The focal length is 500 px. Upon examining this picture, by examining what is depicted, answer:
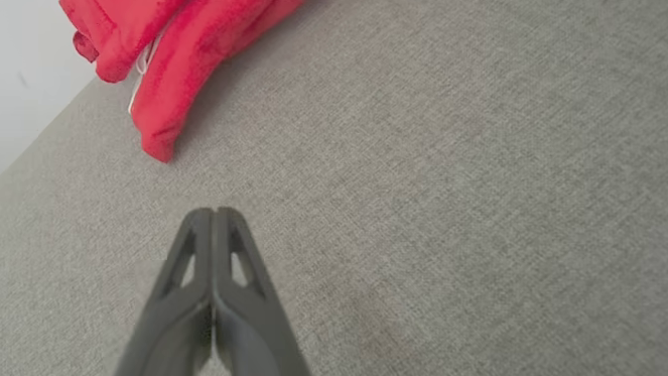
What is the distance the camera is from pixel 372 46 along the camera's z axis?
0.218m

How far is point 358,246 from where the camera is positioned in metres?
0.170

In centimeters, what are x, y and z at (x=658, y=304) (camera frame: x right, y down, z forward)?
(7.6, 2.8, 13.2)

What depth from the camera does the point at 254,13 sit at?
0.226 m

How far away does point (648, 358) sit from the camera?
0.127 m

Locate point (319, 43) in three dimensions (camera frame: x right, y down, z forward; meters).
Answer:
(-0.007, -0.066, 0.234)

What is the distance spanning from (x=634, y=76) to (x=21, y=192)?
0.334m

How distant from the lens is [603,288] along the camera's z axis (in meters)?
0.138

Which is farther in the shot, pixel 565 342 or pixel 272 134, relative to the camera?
pixel 272 134

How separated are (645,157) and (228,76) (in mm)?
179

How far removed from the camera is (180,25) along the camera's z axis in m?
0.227

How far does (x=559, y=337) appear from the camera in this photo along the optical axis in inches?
5.34

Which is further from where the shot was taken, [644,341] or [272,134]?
[272,134]

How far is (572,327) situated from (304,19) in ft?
0.590

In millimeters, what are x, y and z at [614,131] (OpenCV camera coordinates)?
(78, -16, 158)

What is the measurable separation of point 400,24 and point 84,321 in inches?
7.43

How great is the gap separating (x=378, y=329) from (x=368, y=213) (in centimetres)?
4.1

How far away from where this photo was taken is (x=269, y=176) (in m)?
0.202

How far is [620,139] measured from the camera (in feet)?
0.512

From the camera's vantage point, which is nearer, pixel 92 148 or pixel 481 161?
pixel 481 161

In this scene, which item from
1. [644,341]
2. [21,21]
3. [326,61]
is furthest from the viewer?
[21,21]

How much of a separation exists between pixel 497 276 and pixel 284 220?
0.247 ft

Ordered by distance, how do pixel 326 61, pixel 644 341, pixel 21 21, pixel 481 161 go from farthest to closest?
pixel 21 21 → pixel 326 61 → pixel 481 161 → pixel 644 341
